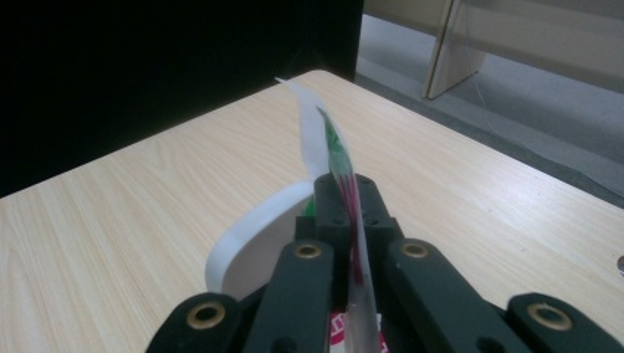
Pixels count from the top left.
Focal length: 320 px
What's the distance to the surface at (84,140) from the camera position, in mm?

861 mm

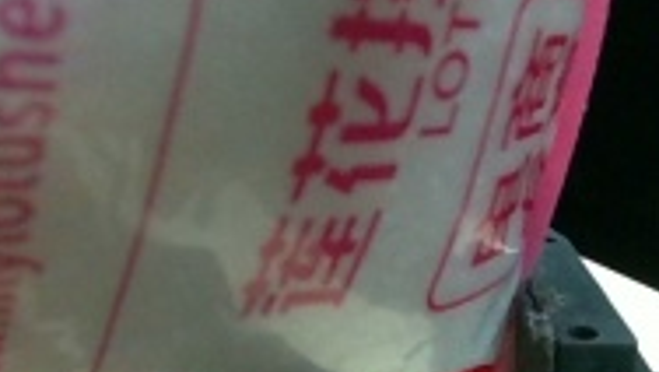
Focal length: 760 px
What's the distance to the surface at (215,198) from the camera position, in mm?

55 mm

